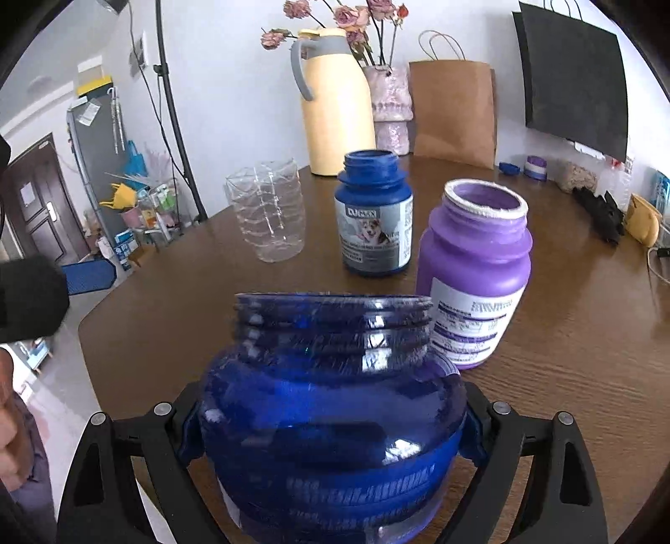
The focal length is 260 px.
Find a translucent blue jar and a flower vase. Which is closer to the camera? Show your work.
Translucent blue jar: pixel (373, 197), depth ≈ 17.2 cm
Flower vase: pixel (389, 85), depth ≈ 44.6 cm
Comparison: 17.2 < 44.6
Closer: translucent blue jar
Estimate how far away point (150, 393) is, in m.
0.15
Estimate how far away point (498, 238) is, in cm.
8.9
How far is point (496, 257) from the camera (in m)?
0.09
